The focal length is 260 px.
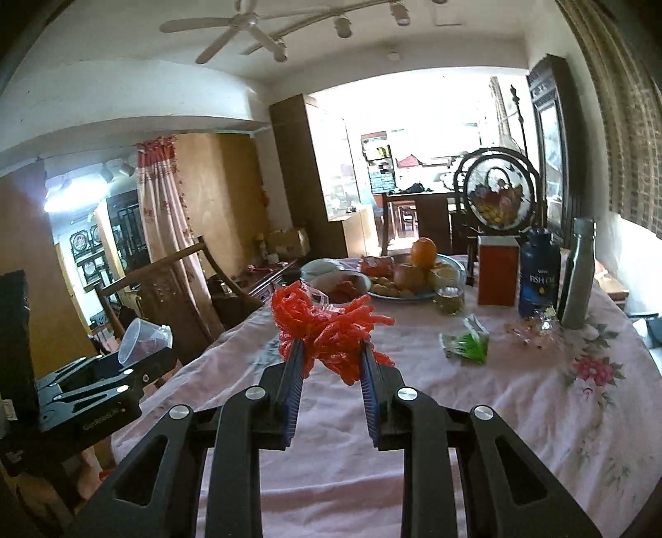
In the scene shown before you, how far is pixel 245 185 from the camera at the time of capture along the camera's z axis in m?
2.358

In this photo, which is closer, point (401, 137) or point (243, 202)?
point (243, 202)

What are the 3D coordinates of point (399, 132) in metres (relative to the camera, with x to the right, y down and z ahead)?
(1.297, -2.898, 4.226)

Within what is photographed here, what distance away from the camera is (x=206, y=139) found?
5.959 feet

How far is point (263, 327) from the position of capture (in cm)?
56.8

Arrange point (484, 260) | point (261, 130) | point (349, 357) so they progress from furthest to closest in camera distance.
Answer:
1. point (261, 130)
2. point (484, 260)
3. point (349, 357)

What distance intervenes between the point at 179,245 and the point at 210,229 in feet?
1.333

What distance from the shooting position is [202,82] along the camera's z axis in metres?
1.347

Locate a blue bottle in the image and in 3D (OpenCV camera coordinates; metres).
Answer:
(538,273), at (0.378, -0.015, 0.354)

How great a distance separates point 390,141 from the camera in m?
4.384

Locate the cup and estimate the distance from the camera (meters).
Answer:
(143, 337), 0.160 meters

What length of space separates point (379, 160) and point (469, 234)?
486.7cm

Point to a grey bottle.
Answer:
(577, 273)

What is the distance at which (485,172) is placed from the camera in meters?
0.519

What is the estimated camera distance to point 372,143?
4.681 metres

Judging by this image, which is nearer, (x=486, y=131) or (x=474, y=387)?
(x=474, y=387)

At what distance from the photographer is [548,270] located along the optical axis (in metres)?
0.340

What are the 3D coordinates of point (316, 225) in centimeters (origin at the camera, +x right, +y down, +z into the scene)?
(-15.9, -57.1, 255.5)

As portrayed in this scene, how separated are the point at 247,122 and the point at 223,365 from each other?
235.6 cm

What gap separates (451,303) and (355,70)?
8.026 ft

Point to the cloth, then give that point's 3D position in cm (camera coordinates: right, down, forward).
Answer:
(517, 414), at (24.4, 17.4, 23.4)
